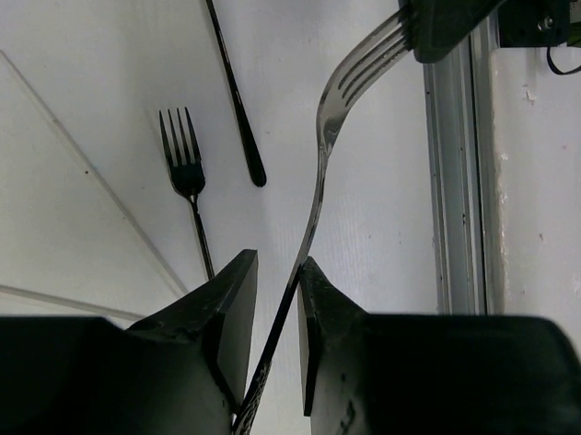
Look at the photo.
Q1. Find the distance between point 261,17 and the camera.
[a] 472 mm [b] 259 mm [c] 860 mm [d] 1565 mm
A1. b

Q2. Find the distance between point 145,170 and the camera.
[a] 171 mm [b] 245 mm [c] 352 mm
A2. b

Q3. Find the distance between point 558,111 and the camera.
[a] 331 mm [b] 1338 mm [c] 527 mm [d] 840 mm
A3. a

Q4. Find the distance between point 61,228 and the camera.
[a] 26 mm [b] 54 mm [c] 113 mm [d] 234 mm
A4. d

